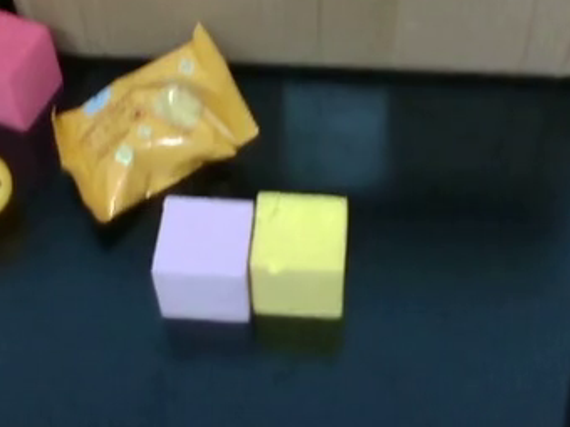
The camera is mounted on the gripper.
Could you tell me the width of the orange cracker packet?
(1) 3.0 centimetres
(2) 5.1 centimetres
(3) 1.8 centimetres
2
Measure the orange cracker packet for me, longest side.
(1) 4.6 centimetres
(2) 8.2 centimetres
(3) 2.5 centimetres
2
